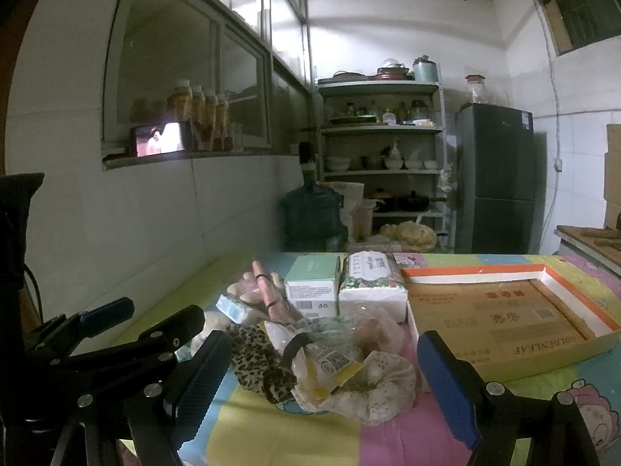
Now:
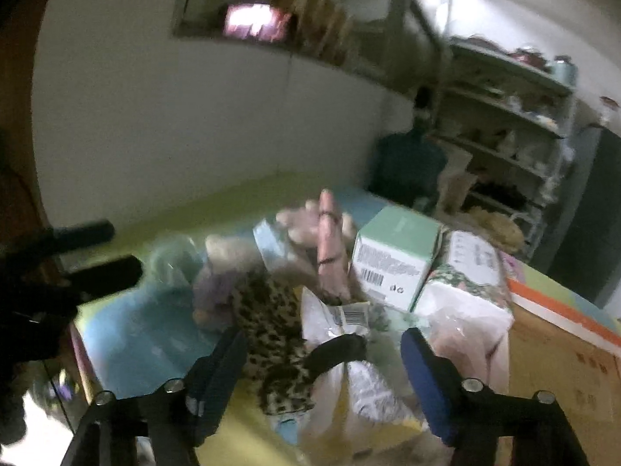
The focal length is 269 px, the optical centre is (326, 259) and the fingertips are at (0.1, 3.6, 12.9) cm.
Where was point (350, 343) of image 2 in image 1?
[302, 337]
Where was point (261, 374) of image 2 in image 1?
[260, 378]
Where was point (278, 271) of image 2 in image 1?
[244, 321]
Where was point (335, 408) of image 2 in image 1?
[307, 371]
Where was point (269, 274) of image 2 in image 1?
[239, 324]
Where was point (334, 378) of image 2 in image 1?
[300, 356]
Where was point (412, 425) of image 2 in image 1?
[356, 364]
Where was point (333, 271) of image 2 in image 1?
[278, 309]
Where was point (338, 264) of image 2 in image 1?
[280, 304]
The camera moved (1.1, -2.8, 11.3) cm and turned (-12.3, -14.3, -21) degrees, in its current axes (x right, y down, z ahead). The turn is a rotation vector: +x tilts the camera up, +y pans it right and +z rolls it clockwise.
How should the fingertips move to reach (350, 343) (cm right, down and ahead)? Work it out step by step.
Match in image 1: (302, 337)
Lens distortion: small
With the camera's turn undone = (302, 337) rotated by (12.3, 14.3, 21) degrees = (353, 277)
Parallax in y = 277 - 343 = -66 px
Pixels from centre = 277 - 259 = 18 px
Depth = (focal length * move down - pixels from centre * move ahead) / parallax = (269 * (-2.8) - 18 * 11.3) / (-66) = (-753.2 - 203.4) / (-66) = -956.6 / (-66) = 14.5 cm
Right of the camera: about 1.3 cm
Down from the camera: about 4.7 cm
Offset = (right, down, depth) - fingertips = (1.3, 4.7, 14.5) - (0.1, 3.6, 12.9) = (1.2, 1.1, 1.6) cm
Would the fingertips close on that exact spot? maybe
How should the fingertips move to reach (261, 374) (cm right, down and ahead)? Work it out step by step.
Match in image 1: (260, 378)
Lens distortion: significant, but it mostly cancels in the depth
With the camera's turn undone = (260, 378) rotated by (12.3, 14.3, 21) degrees = (305, 295)
Parallax in y = 295 - 374 = -79 px
Pixels from centre = 295 - 259 = 36 px
Depth = (focal length * move down - pixels from centre * move ahead) / parallax = (269 * (-2.8) - 36 * 11.3) / (-79) = (-753.2 - 406.8) / (-79) = -1160 / (-79) = 14.7 cm
Right of the camera: about -3.9 cm
Down from the camera: about 6.8 cm
Offset = (right, down, depth) - fingertips = (-3.9, 6.8, 14.7) - (0.1, 3.6, 12.9) = (-4.0, 3.2, 1.8) cm
Would the fingertips close on that exact spot? no
